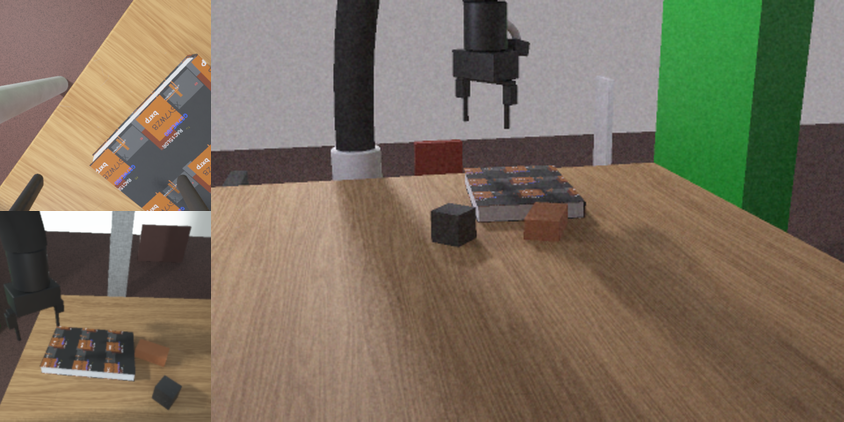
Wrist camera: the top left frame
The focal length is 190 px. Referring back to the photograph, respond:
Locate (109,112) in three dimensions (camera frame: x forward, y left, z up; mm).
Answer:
(203, -5, -7)

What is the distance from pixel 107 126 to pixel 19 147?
3.471ft

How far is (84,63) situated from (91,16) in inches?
9.37

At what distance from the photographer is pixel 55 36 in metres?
0.972

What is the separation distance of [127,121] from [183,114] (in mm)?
59

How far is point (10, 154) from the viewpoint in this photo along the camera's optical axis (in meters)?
1.125

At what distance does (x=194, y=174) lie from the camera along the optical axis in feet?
0.614

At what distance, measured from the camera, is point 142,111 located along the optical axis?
176 millimetres

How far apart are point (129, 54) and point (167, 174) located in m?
0.129

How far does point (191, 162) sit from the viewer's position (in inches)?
7.26

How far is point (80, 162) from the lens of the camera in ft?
0.712

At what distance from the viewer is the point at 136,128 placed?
0.180m

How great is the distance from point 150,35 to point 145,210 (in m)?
0.183

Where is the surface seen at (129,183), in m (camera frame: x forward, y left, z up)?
(0.193, -0.025, -0.081)

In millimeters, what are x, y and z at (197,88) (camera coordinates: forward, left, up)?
(169, -85, 16)

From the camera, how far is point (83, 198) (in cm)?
22.6

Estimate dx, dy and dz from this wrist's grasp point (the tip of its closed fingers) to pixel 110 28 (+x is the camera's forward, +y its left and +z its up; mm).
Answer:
(834, -24, 440)

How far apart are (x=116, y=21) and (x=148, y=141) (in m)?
0.888

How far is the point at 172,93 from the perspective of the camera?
17.1 centimetres
